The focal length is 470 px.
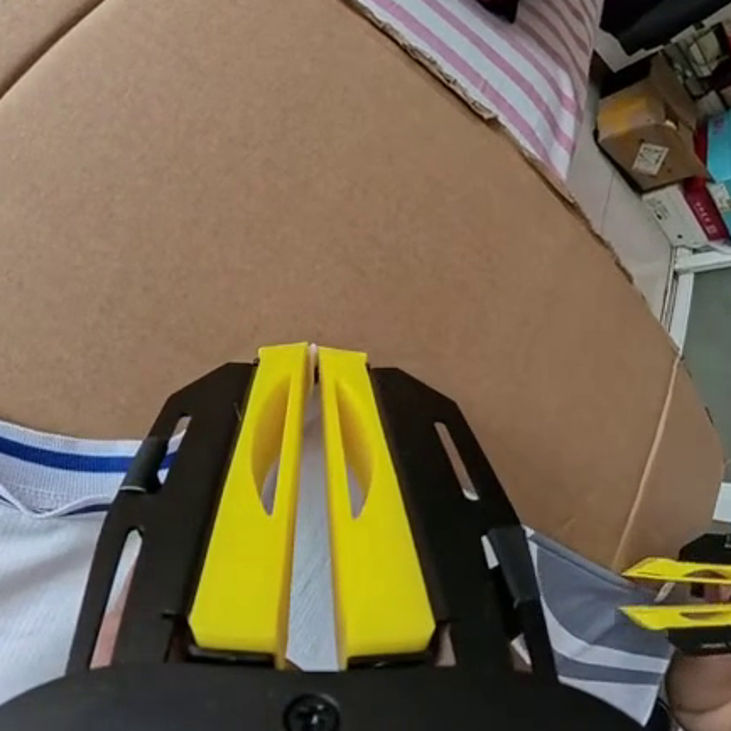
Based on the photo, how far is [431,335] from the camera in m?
0.296

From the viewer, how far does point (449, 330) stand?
0.994 feet

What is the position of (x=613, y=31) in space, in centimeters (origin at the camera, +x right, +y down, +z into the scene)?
(88.6, -110.5, 127.1)

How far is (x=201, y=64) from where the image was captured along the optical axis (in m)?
0.233

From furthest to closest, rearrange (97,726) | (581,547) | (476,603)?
(581,547)
(476,603)
(97,726)

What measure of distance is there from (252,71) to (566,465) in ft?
1.168

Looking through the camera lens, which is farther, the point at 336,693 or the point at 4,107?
the point at 4,107

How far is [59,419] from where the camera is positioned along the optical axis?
19.6 cm

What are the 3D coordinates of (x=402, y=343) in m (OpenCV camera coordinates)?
(0.023, -0.013, 0.286)

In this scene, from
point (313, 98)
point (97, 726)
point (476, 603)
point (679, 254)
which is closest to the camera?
point (97, 726)

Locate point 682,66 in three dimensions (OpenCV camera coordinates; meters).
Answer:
(1.454, -1.273, 1.608)

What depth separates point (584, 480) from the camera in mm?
371

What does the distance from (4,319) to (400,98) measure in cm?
28.0

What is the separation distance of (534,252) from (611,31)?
5.163ft

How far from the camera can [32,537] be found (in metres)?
0.178

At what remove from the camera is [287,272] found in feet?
0.832

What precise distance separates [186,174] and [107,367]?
0.110 metres

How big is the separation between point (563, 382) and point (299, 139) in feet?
0.848

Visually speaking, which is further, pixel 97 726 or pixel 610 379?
pixel 610 379

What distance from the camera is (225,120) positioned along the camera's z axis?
0.786 feet

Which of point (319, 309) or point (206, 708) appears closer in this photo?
point (206, 708)

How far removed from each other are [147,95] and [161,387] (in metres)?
0.162

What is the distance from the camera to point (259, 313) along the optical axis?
24.5 centimetres
